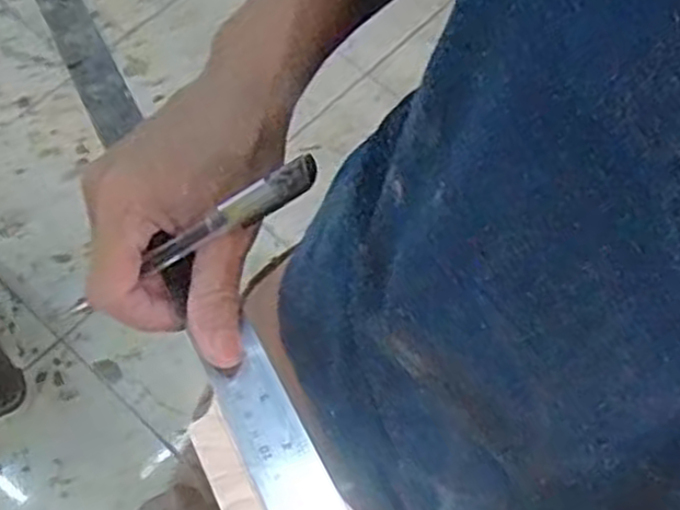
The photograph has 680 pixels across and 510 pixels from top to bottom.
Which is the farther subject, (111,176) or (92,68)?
(92,68)

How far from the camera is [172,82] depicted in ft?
5.115

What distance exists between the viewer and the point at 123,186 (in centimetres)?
34.9

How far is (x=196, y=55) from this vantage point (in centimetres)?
158.0

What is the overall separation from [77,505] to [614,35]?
3.747 feet

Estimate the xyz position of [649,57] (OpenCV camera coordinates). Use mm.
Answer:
(101, -65, 294)

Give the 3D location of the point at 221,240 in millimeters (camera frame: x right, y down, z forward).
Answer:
(-53, -6, 359)

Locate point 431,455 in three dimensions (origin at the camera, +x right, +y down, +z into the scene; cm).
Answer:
(4.6, 10.5, 42.9)

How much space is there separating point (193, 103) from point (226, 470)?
0.539 ft

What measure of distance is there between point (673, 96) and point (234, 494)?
0.716 ft

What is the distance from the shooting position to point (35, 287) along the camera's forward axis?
136.4 cm

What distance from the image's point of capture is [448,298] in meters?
0.366

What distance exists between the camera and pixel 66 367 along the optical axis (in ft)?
4.268

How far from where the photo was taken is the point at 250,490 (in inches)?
13.14

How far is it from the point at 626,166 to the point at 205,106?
0.581 ft

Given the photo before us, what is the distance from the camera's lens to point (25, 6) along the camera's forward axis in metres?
1.571

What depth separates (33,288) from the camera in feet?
4.472

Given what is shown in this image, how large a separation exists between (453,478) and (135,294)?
0.621ft
